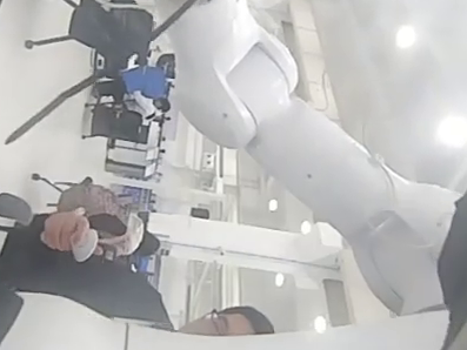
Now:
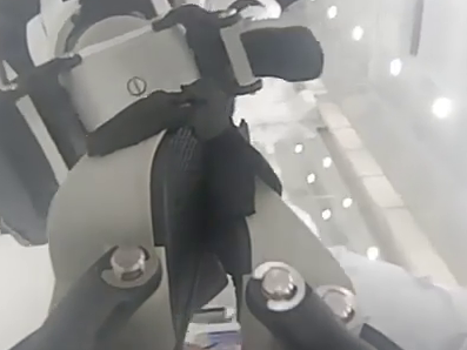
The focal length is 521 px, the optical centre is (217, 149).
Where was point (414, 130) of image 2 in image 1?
[371, 53]
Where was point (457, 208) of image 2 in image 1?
[384, 133]
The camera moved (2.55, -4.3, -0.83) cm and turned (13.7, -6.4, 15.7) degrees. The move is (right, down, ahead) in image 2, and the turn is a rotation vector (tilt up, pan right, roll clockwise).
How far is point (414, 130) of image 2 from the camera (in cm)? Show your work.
Same point in image 1: (371, 53)
Lens distortion: small
With the camera's turn undone = (371, 53) rotated by (-13.7, 6.4, -15.7) degrees = (416, 130)
Parallax in x = 416 − 414 = 2 px, too small to triangulate
Depth ≈ 612.6 cm
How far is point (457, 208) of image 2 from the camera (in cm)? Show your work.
Same point in image 1: (384, 133)
Lens distortion: small
With the camera's turn undone = (384, 133) rotated by (-13.7, 6.4, -15.7) degrees = (459, 204)
Parallax in y = 204 − 208 = -4 px, too small to triangulate
Depth ≈ 557.6 cm
